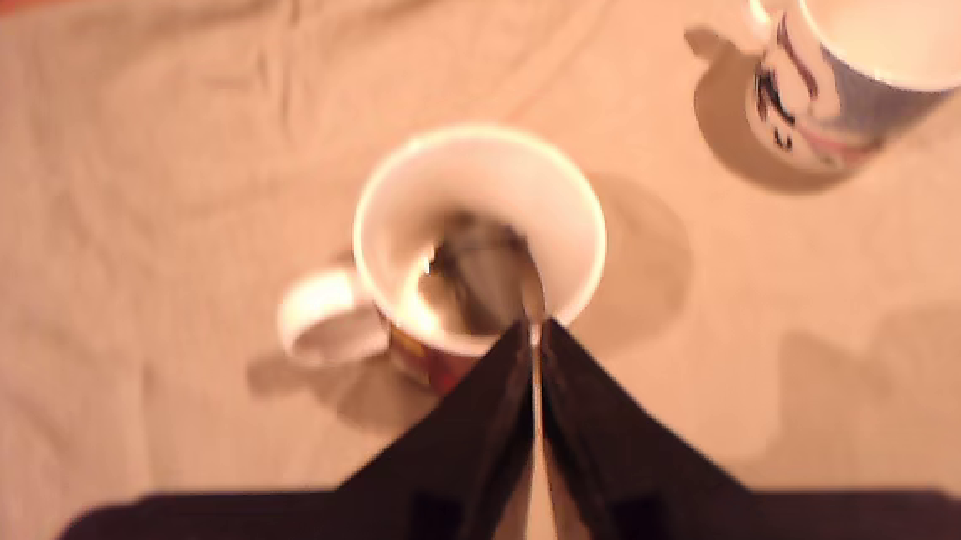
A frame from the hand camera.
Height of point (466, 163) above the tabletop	6.3 centimetres
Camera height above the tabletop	28.9 centimetres
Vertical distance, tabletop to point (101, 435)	0.0 centimetres
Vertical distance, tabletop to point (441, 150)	7.1 centimetres
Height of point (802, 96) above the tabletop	4.4 centimetres
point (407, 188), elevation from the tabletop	6.2 centimetres
